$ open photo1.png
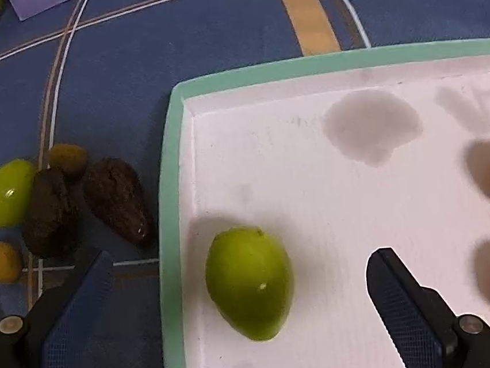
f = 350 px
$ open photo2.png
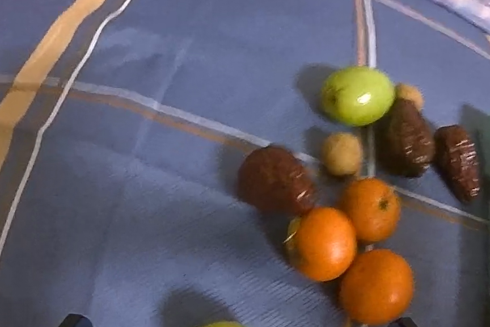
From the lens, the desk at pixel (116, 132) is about 188 millimetres away.
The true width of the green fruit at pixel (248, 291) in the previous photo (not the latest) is 38 millimetres.
